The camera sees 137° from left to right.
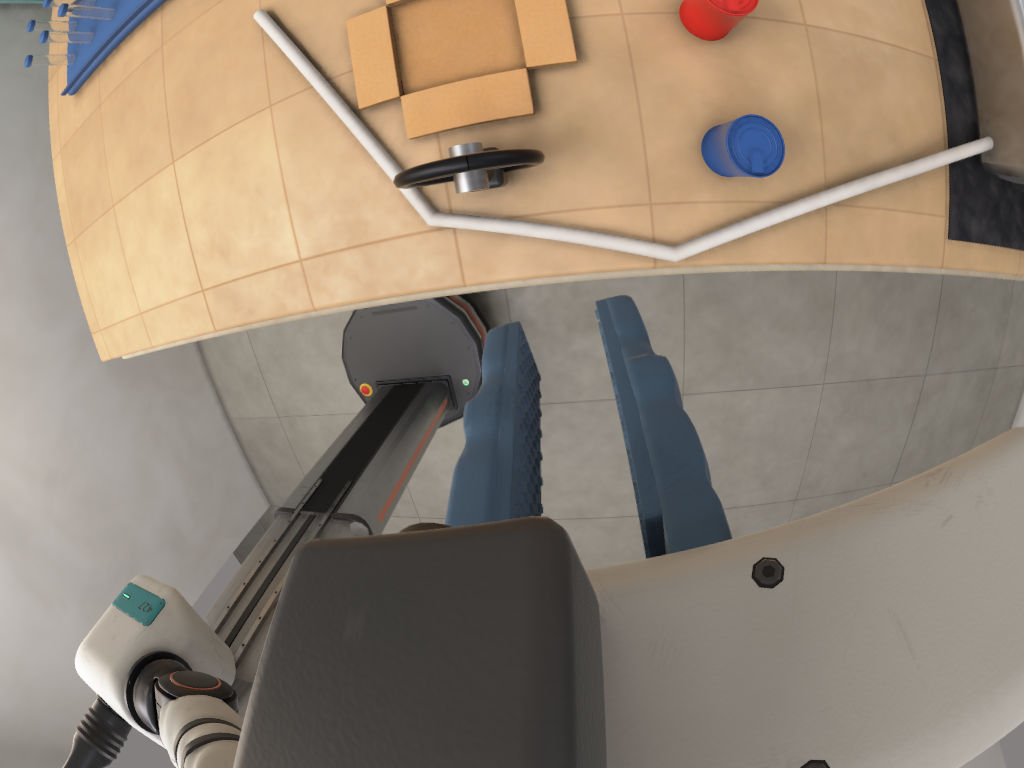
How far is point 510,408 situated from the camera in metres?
0.099

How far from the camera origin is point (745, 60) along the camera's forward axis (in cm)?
36.4

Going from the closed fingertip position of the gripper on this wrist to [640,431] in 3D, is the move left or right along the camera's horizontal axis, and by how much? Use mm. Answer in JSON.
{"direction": "right", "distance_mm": 19}

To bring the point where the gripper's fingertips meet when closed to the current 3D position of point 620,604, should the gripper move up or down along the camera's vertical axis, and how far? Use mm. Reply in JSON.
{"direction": "down", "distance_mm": 39}

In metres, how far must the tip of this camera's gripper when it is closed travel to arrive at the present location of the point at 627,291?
1.312

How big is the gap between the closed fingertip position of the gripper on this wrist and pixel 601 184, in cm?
42.0

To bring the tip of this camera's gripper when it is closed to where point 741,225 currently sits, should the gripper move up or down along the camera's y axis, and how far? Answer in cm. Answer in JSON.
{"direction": "up", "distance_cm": 18.2}

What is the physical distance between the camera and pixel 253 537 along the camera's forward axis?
241.6cm

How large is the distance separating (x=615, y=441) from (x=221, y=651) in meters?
1.458

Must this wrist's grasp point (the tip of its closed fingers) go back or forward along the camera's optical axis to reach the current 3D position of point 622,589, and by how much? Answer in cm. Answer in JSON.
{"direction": "back", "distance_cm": 8.8}

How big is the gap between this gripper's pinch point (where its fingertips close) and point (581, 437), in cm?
154.1

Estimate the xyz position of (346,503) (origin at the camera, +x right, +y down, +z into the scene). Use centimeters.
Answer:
(-34.5, 24.9, 82.6)

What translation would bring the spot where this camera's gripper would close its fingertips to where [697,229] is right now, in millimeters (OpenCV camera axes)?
(225, -181, 340)

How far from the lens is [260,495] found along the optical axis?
2122mm

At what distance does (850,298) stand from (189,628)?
1.952m

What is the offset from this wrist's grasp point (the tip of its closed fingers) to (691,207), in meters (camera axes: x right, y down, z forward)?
(0.215, -0.206, 0.330)

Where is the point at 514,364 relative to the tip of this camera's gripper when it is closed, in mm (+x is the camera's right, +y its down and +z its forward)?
(-6, 7, -24)

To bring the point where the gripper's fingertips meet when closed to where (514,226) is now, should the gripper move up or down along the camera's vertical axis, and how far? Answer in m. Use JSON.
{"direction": "up", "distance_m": 0.181}

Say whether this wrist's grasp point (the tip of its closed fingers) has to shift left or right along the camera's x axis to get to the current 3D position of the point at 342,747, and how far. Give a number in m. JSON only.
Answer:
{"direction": "left", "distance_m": 0.020}

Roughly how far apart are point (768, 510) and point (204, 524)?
8.929ft
